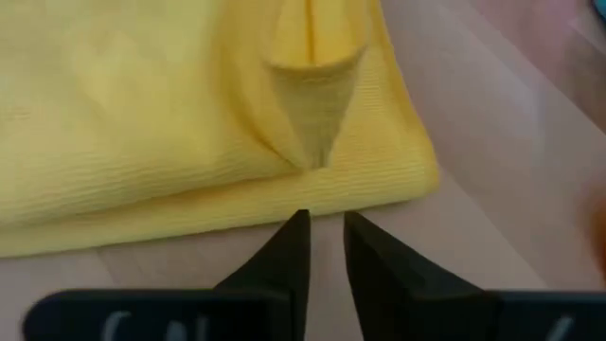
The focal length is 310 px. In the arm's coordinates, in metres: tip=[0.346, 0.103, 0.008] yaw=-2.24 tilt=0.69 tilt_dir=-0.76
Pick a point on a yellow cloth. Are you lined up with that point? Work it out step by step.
Yellow cloth: pixel (204, 115)
Where the gripper would land if it went straight down: (322, 231)
Gap right in the picture ≈ -0.048 m
Gap up in the picture ≈ 0.040 m
Picture right, in the arm's axes = (cos(yaw), sin(yaw)) = (cos(-2.24), sin(-2.24)) = (-0.620, -0.784)
Picture up, in the arm's axes = (-sin(yaw), cos(yaw)) = (0.784, -0.620)
Move = gap right × picture right + gap up × picture up = -0.048 × (-0.620, -0.784) + 0.040 × (0.784, -0.620) = (0.061, 0.013) m
Target = tip + move = (0.346, 0.103) + (0.061, 0.013) = (0.407, 0.116) m
Length of the move = √(0.061² + 0.013²) = 0.062 m
Lined up (within 0.02 m)? 0.062 ≥ 0.02, so no
